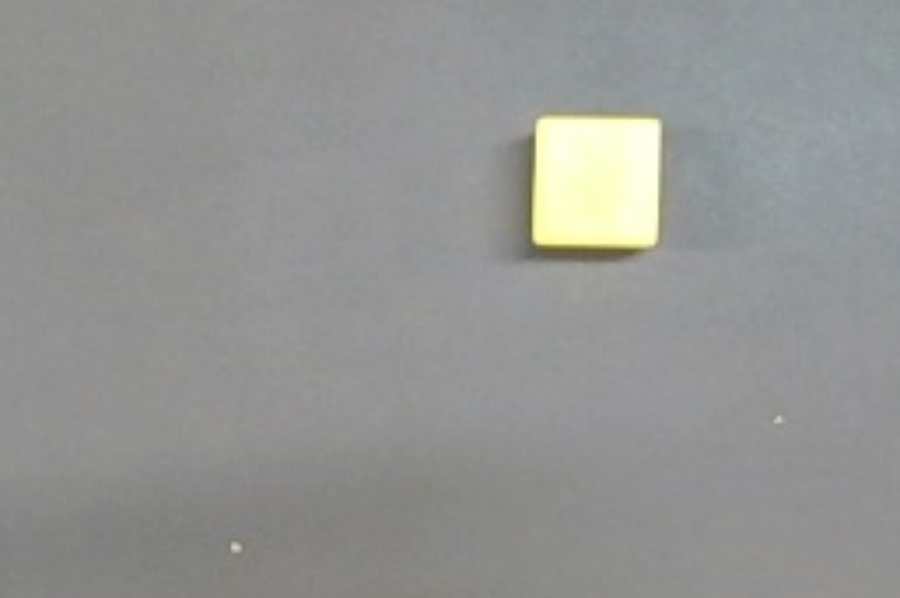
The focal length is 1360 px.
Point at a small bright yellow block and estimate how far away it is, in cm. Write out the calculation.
Pixel: (597, 197)
Endpoints: (597, 117), (597, 246)
Apparent size = 246 − 117 = 129 px
Physical size ≈ 5.0 cm
Distance from the camera = focal length × physical size / apparent size = 1360 × 5.0 / 129 = 52.7 cm
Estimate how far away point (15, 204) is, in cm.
58.3
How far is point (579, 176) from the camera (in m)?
0.53
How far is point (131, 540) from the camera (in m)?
0.61
